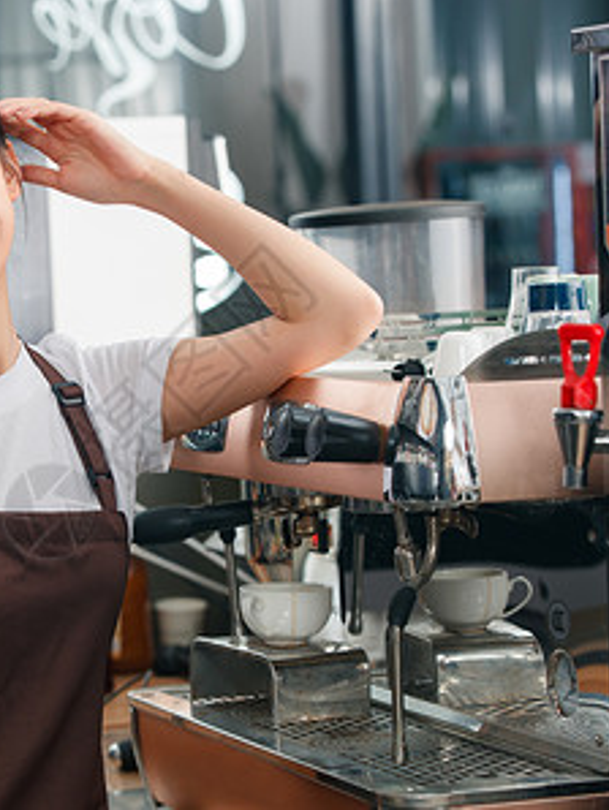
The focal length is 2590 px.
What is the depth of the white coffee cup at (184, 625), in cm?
349.8
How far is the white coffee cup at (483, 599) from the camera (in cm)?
232.1
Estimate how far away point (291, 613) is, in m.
2.448
